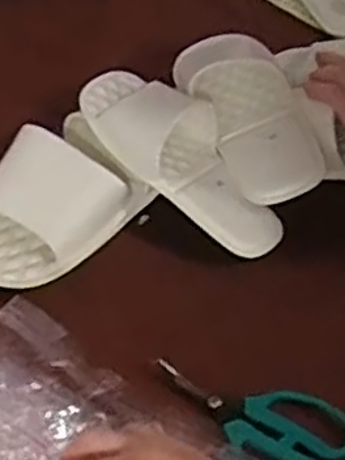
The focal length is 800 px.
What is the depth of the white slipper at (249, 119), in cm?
77.3
